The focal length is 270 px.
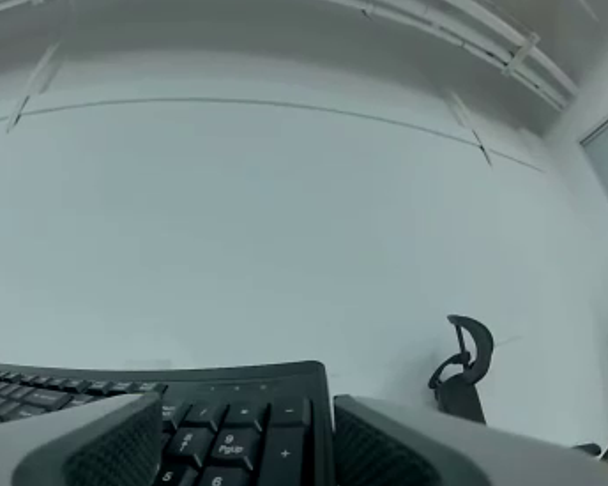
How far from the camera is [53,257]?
60.4 centimetres

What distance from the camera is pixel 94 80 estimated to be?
97.0cm

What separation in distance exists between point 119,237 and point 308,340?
0.665 metres

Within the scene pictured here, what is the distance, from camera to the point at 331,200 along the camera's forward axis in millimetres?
1015

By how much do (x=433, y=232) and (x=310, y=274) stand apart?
0.615 meters

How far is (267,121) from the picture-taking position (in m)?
1.102

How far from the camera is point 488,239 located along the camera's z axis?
4.103 feet

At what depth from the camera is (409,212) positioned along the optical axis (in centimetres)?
112.3

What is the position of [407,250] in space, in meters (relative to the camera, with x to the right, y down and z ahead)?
(0.400, 0.024, 1.035)

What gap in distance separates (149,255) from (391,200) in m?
0.942

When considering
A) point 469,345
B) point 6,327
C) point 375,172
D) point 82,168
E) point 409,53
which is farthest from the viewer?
point 409,53

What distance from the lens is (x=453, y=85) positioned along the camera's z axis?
6.495 feet

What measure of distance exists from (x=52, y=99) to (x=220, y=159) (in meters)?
0.906

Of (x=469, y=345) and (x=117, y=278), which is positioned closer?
(x=117, y=278)

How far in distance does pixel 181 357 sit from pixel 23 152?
3.437 feet

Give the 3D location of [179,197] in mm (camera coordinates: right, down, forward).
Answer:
(-410, -160, 825)

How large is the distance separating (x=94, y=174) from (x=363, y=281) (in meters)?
1.022

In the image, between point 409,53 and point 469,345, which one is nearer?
point 469,345

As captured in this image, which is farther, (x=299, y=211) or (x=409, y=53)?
(x=409, y=53)

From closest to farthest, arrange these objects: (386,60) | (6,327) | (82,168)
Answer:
(6,327), (82,168), (386,60)

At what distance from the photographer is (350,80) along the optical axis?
1488mm

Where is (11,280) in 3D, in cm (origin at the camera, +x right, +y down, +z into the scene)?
(-89.6, 10.2, 52.3)

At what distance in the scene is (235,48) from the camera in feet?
4.391
